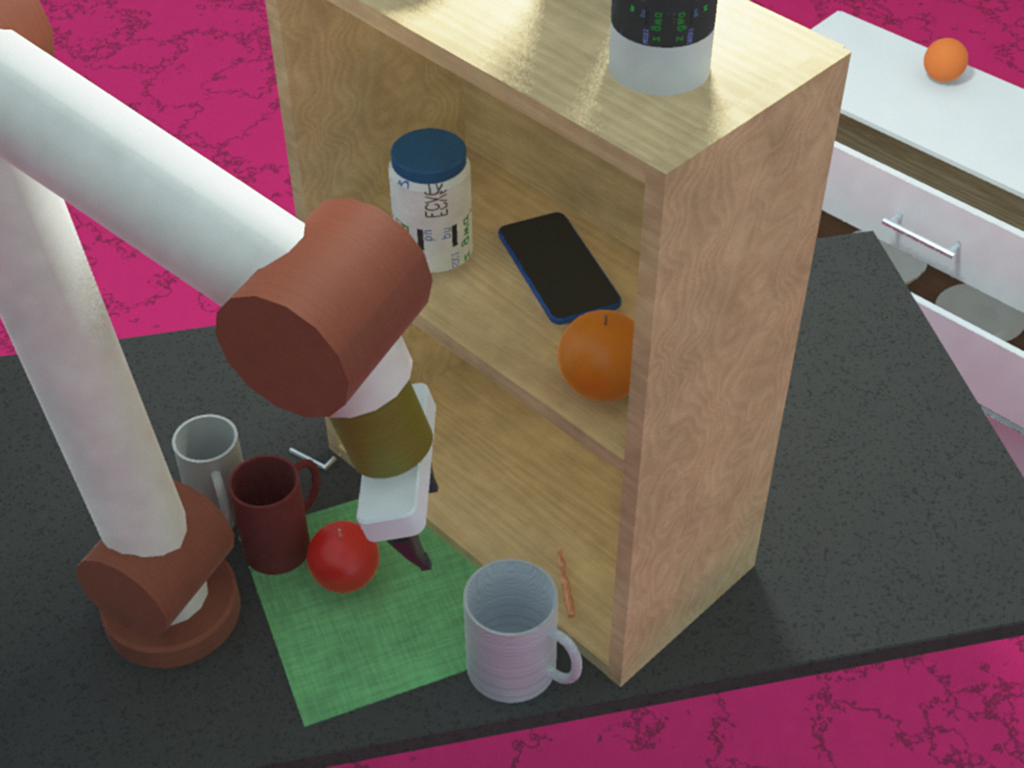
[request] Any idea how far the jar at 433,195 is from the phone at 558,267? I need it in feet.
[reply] 0.5 ft
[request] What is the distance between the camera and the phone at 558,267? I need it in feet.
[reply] 4.5 ft
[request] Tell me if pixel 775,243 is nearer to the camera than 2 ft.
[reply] no
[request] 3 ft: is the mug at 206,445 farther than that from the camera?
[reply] yes
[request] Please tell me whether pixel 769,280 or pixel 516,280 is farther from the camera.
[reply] pixel 516,280
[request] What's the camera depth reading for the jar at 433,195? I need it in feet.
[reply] 4.3 ft
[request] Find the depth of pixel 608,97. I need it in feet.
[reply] 3.4 ft
